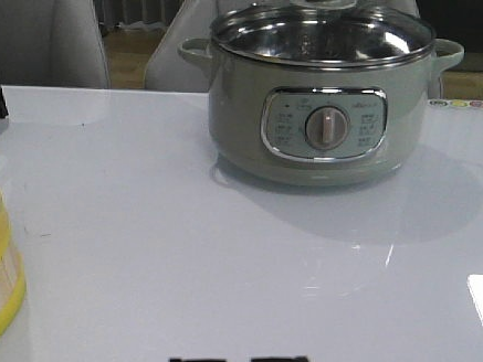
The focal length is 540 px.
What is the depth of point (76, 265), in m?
0.486
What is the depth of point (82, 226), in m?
0.537
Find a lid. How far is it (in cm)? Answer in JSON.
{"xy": [298, 35], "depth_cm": 65.0}
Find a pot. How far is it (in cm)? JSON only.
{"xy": [318, 91], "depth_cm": 50.3}
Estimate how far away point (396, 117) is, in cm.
53.8
